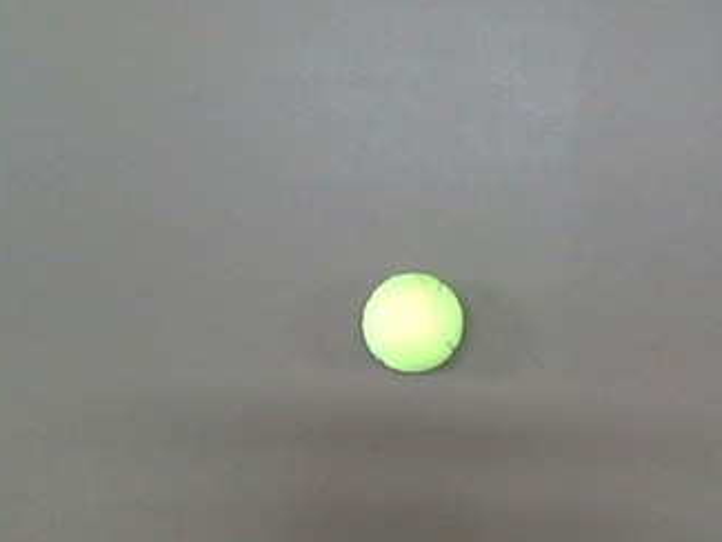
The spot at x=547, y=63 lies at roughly 58.2cm from the camera.
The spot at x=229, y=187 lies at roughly 61.6cm from the camera.
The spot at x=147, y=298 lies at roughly 62.9cm from the camera.
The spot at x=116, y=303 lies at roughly 63.2cm from the camera.
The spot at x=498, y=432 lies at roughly 60.2cm from the camera.
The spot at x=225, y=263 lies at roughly 62.0cm from the camera.
